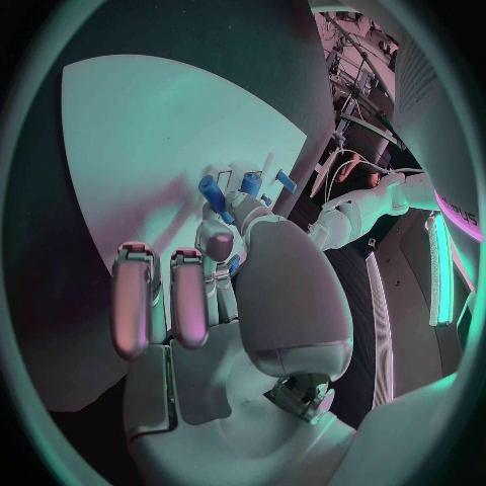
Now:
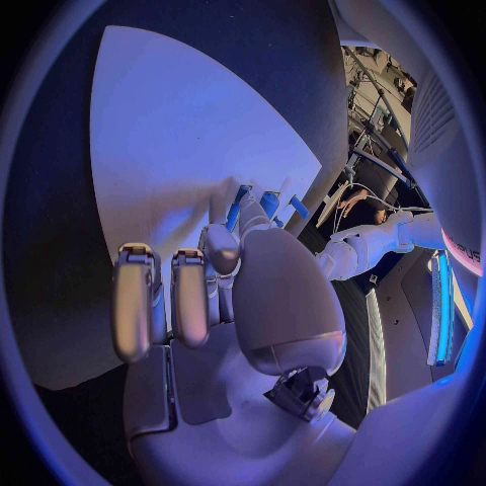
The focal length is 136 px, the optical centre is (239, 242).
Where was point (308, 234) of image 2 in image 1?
[302, 205]
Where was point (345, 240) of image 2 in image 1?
[337, 208]
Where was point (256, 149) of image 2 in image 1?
[231, 133]
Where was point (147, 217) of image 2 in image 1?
[134, 222]
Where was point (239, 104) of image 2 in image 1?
[206, 95]
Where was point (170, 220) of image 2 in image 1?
[156, 219]
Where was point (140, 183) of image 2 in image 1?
[122, 194]
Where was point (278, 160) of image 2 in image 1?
[257, 139]
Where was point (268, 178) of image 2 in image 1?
[249, 158]
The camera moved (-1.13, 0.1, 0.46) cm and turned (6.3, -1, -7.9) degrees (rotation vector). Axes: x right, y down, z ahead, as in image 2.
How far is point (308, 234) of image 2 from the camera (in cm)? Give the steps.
Same point in image 1: (302, 205)
Lens distortion: too large to triangulate
Depth ≈ 204.8 cm
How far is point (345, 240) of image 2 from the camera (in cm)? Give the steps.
Same point in image 1: (337, 208)
Lens distortion: too large to triangulate
Depth ≈ 32.8 cm
